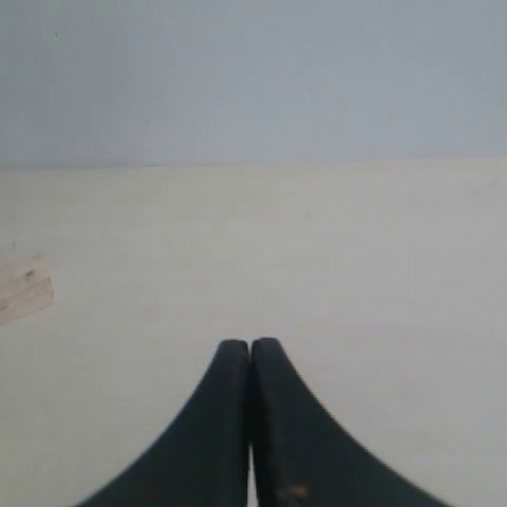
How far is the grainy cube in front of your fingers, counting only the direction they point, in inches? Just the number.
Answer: 11.1
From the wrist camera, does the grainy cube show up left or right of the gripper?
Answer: left
